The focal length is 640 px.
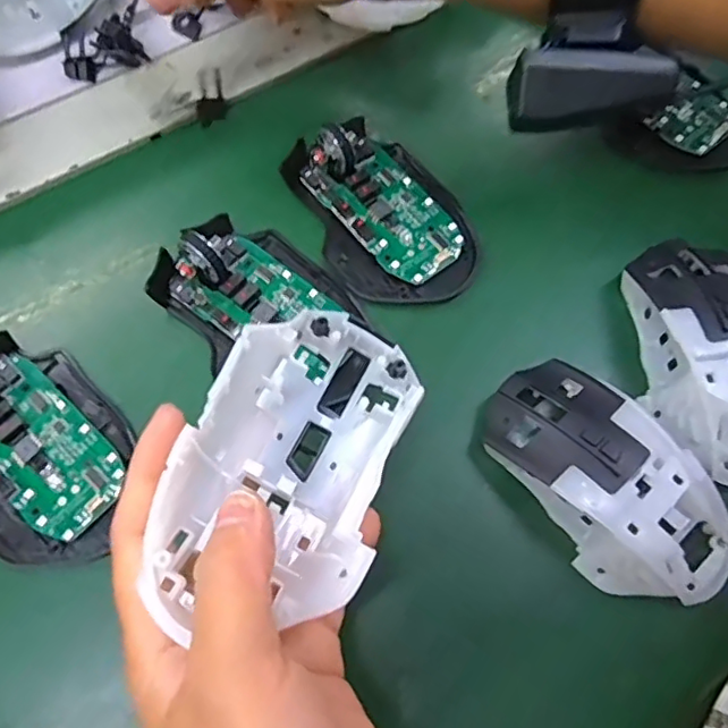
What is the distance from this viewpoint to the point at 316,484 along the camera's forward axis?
0.738 feet

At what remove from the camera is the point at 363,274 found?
12.45 inches

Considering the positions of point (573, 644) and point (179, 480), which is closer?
point (179, 480)

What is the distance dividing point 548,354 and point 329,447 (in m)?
0.132

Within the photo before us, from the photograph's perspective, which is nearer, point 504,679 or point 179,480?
point 179,480

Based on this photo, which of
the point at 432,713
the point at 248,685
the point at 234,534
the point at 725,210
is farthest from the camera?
the point at 725,210

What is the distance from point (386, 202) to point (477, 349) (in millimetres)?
90

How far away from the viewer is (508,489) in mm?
280

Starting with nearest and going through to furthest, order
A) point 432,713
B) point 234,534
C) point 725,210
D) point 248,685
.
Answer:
point 248,685 → point 234,534 → point 432,713 → point 725,210

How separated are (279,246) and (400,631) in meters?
0.189

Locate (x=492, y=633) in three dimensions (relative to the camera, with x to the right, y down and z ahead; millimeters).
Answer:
(53, 110, 260)

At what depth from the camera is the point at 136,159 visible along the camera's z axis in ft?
1.165

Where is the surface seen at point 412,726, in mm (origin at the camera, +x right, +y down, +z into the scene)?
(19, 142, 249)

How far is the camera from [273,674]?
0.152 m

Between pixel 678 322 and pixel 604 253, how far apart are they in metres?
0.063

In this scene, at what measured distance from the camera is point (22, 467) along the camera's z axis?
0.273 meters

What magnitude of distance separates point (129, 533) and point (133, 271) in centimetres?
17.8

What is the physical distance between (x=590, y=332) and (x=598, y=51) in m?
0.125

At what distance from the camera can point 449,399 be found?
0.298 metres

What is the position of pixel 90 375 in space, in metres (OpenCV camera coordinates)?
(-0.129, 0.006, 0.300)

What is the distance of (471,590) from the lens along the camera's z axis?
0.267 metres

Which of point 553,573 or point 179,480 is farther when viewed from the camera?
point 553,573

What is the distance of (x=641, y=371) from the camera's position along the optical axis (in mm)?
300
